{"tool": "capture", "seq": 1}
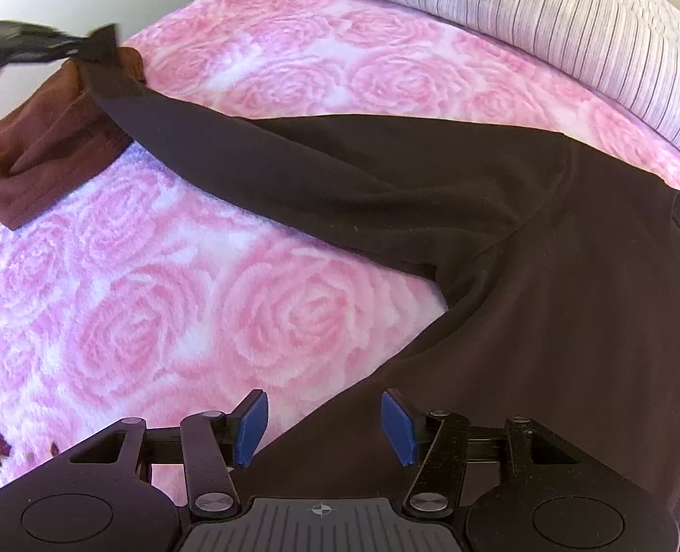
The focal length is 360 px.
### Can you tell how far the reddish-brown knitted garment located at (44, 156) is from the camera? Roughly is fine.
27 centimeters.

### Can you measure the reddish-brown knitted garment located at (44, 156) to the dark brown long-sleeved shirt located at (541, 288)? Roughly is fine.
46 centimeters.

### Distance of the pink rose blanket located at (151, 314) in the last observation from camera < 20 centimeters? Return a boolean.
False

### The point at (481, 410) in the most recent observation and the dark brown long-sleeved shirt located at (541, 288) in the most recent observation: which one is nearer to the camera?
The point at (481, 410) in the most recent observation.

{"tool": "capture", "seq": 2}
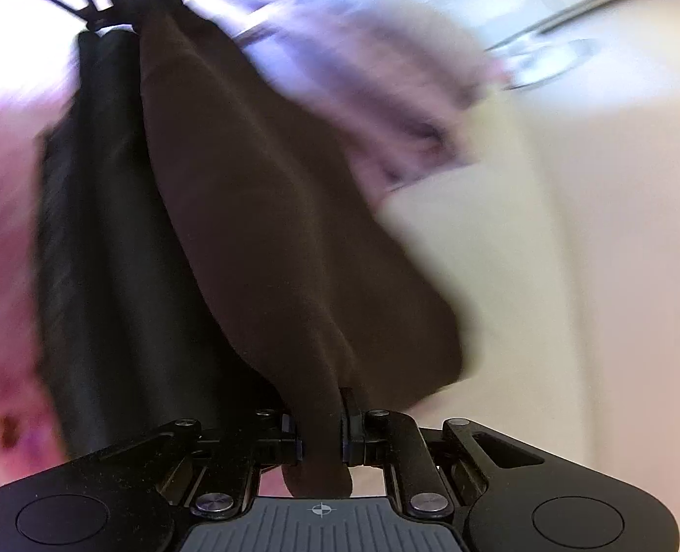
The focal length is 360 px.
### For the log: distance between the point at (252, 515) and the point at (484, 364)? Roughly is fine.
33 centimeters.

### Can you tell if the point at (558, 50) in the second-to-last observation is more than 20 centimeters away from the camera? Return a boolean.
True

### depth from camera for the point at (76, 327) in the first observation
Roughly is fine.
23 centimeters.

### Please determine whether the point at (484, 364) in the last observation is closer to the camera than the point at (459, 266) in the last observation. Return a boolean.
True

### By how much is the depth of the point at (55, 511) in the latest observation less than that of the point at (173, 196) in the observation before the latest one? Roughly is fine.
24 centimeters.

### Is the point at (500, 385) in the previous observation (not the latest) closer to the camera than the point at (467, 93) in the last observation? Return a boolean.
True

